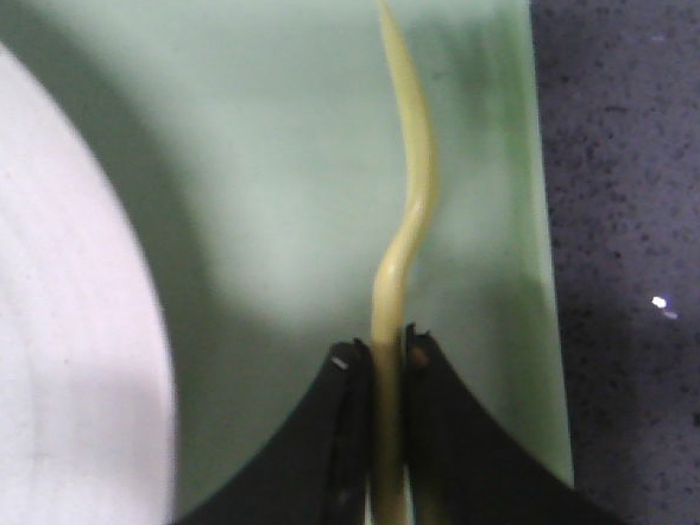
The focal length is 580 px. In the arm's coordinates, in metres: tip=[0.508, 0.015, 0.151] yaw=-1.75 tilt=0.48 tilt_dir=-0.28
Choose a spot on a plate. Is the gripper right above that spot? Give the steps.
Plate: at (86, 400)
Going straight down, the gripper lands at: (389, 386)
Gap right in the image ≈ -0.068 m
Gap up in the image ≈ -0.004 m
Image right, in the arm's axes = (cos(yaw), sin(yaw)) = (cos(-1.75), sin(-1.75)) = (-0.178, -0.984)
Image up, in the arm's axes = (-sin(yaw), cos(yaw)) = (0.984, -0.178)
Move = gap right * image right + gap up * image up = -0.068 * (-0.178, -0.984) + (-0.004) * (0.984, -0.178) = (0.008, 0.068) m
New position = tip + move = (0.508, 0.015) + (0.008, 0.068) = (0.516, 0.083) m
Distance to move = sqrt(0.008^2 + 0.068^2) = 0.068 m
Lined up (within 0.02 m)? 0.068 >= 0.02, so no
